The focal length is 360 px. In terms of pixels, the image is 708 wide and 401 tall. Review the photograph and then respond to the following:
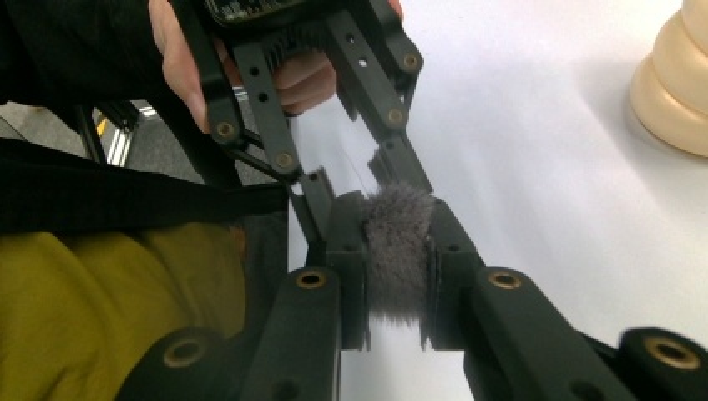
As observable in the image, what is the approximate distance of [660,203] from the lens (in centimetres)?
23.3

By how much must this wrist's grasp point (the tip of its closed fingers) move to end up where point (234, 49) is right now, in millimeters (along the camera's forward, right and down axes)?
(17, -51, -60)

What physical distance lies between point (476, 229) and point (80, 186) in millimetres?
324

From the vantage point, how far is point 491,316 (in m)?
0.061

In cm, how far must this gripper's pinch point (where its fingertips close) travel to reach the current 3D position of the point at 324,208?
2.1

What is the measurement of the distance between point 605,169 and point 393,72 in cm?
19.9

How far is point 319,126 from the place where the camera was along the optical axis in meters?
0.320

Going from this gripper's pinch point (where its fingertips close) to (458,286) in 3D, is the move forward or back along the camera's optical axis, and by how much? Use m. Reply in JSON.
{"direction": "back", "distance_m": 0.036}

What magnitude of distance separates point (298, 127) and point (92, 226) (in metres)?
0.197

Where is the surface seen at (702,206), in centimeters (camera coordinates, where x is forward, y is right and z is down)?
(22.7, 21.9, 0.4)

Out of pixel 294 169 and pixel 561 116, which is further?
pixel 561 116

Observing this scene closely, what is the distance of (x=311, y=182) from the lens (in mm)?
123

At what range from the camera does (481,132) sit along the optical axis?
0.285 meters

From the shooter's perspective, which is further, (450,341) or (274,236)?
(274,236)

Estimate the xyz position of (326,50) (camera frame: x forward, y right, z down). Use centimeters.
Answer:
(14.6, -1.1, -6.0)

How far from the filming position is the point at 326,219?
11.8 centimetres

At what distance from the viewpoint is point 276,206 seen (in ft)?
1.508

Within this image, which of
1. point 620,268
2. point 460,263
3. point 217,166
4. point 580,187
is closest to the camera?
point 460,263

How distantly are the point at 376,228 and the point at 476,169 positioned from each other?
20.2cm

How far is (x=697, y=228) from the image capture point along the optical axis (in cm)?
22.1

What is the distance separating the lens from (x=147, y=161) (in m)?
1.384

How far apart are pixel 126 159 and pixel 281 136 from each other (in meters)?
1.551

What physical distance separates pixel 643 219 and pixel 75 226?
0.424 meters

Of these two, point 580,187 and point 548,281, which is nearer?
point 548,281

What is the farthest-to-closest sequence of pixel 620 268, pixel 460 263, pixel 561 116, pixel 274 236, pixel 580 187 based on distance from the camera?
1. pixel 274 236
2. pixel 561 116
3. pixel 580 187
4. pixel 620 268
5. pixel 460 263

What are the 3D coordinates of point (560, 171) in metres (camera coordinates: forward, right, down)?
(0.257, 0.147, -0.020)

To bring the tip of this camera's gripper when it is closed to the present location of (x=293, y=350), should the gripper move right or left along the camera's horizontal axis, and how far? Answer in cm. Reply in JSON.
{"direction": "left", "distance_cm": 1.8}
